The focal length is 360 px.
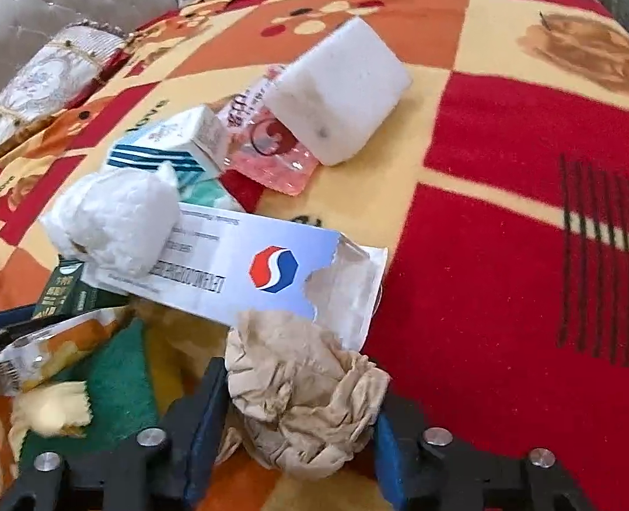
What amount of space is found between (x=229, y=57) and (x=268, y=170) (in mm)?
256

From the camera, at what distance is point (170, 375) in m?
0.133

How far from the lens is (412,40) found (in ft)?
0.914

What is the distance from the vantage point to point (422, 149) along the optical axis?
0.621 feet

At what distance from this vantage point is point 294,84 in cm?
16.4

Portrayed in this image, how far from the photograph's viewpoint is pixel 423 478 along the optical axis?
2.60 inches

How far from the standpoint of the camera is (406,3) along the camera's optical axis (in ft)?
1.136

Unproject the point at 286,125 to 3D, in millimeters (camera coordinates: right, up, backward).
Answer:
(-14, 71, -187)

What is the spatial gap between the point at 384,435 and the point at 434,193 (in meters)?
0.121

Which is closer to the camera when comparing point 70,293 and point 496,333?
point 496,333

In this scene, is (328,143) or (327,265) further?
(328,143)

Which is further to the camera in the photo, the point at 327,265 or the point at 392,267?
the point at 392,267

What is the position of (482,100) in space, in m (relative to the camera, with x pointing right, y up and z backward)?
(0.112, 0.103, -0.205)

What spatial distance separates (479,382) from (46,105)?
109.3 cm

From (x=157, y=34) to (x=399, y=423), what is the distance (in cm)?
120.5

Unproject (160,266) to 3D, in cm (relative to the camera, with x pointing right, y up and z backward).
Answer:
(-6.5, -0.4, -14.2)

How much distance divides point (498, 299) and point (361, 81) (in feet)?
0.435

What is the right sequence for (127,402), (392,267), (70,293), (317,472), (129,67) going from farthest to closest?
(129,67) > (70,293) > (392,267) > (127,402) > (317,472)

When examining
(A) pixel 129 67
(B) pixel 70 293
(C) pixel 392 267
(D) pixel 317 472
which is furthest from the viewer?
(A) pixel 129 67

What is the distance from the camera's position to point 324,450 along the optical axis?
91 millimetres

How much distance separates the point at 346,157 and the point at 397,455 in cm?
14.9

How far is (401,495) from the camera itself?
0.063m

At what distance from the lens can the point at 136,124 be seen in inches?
12.86
